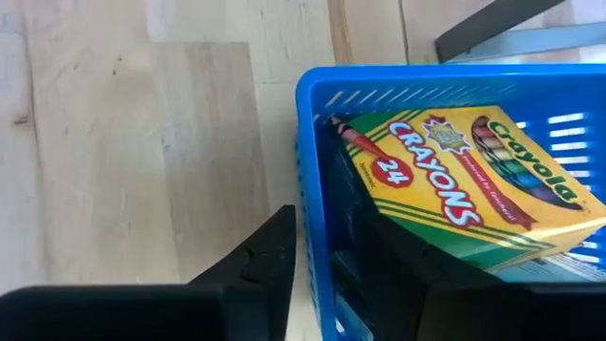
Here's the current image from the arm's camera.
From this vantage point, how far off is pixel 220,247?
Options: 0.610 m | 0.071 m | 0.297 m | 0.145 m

0.145 m

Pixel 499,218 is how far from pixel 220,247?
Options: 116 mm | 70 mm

116 mm

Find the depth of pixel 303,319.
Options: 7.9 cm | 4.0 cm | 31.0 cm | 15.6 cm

15.6 cm

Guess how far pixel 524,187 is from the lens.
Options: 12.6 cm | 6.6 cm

12.6 cm

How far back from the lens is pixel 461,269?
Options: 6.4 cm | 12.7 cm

6.4 cm

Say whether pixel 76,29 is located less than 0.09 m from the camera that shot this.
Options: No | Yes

No

